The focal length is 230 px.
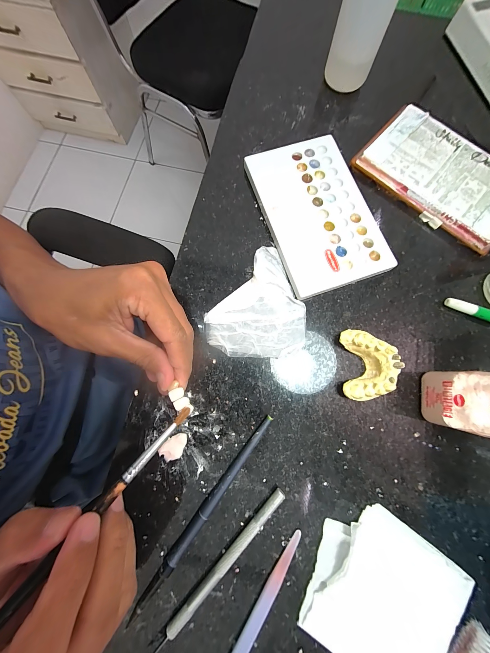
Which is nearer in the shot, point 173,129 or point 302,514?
point 302,514

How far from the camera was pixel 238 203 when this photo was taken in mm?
229

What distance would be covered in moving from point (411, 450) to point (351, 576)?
135 millimetres

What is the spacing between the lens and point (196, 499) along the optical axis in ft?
0.577

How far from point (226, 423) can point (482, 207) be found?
11.94 inches

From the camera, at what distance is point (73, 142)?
1.171m

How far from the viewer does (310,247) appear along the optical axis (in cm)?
20.9

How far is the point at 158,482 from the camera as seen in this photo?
0.584 ft

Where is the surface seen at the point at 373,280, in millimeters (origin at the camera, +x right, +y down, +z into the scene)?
(120, -43, 212)

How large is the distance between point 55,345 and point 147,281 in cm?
20.8

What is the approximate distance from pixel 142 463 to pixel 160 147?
141.6cm

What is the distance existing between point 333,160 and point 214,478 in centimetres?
30.7

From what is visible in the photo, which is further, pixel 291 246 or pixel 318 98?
pixel 318 98

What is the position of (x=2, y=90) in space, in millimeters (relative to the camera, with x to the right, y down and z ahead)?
(-1073, -1048, 1012)

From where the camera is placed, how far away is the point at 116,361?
326mm

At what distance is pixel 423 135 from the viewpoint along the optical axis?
0.226 m

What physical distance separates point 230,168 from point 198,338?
0.180 metres

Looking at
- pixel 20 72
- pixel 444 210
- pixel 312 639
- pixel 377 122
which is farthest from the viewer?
pixel 20 72

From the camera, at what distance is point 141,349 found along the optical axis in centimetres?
16.1

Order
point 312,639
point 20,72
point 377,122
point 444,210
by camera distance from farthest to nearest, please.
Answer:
point 20,72 > point 377,122 > point 444,210 > point 312,639

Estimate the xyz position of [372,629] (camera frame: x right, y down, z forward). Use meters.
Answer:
(0.099, 0.237, 0.178)

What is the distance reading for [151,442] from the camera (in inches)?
7.22

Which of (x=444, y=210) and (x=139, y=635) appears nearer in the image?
(x=139, y=635)
